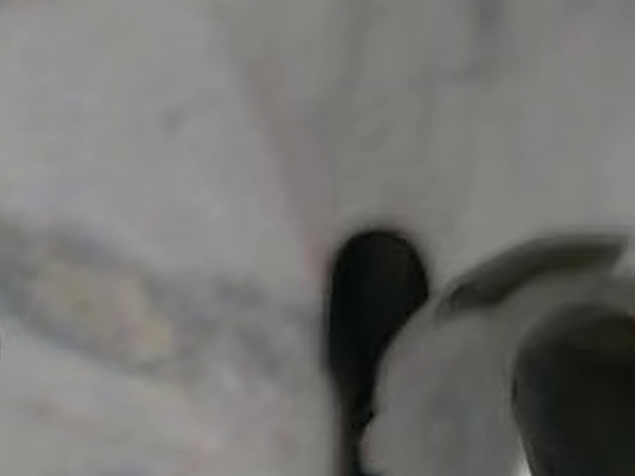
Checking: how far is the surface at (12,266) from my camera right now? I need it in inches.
24.2 inches.
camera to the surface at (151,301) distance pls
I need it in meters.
0.620 meters.
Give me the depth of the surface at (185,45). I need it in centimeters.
62.3 centimeters.
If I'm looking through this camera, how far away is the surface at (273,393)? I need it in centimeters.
62.5 centimeters.
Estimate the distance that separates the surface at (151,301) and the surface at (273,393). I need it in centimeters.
10.3 centimeters.
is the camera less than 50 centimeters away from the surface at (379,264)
No.
